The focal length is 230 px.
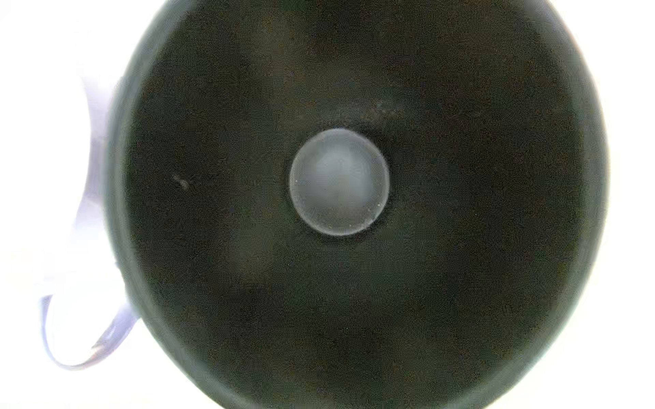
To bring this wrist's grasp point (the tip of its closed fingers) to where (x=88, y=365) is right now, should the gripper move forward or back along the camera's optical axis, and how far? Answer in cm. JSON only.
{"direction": "forward", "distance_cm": 6.2}

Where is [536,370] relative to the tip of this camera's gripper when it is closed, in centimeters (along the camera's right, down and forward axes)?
(14.1, 5.3, 5.7)

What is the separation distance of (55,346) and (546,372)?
0.329 metres

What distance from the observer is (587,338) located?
0.151m

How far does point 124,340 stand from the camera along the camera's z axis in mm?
156

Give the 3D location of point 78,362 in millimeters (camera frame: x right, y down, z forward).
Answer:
(-166, 102, 156)

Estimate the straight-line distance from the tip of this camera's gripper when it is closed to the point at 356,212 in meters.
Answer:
0.070

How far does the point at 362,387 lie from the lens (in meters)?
0.061

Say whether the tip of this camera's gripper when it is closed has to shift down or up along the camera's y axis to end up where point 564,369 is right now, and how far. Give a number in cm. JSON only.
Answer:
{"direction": "down", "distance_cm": 5.3}

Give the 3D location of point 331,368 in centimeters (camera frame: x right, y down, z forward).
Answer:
(0.2, 4.4, 6.5)

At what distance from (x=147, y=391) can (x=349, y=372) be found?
17.0cm

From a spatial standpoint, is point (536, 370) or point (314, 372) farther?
point (536, 370)

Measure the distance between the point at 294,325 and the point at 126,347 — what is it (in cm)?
15.5

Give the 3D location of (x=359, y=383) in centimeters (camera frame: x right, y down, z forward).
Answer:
(1.0, 4.6, 6.2)

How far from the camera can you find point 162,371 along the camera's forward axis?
155 millimetres

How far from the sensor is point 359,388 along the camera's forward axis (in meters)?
0.061

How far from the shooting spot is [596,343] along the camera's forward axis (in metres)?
0.151

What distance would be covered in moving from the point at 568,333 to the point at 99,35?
1.223 ft

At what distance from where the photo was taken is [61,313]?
157 millimetres

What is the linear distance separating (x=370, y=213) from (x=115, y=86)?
0.636 feet

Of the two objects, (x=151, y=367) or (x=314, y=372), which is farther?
(x=151, y=367)

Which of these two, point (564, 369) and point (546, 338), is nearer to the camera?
point (546, 338)

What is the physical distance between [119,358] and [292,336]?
0.164m

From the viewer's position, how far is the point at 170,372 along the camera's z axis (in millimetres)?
155

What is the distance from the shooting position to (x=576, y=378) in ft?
0.494
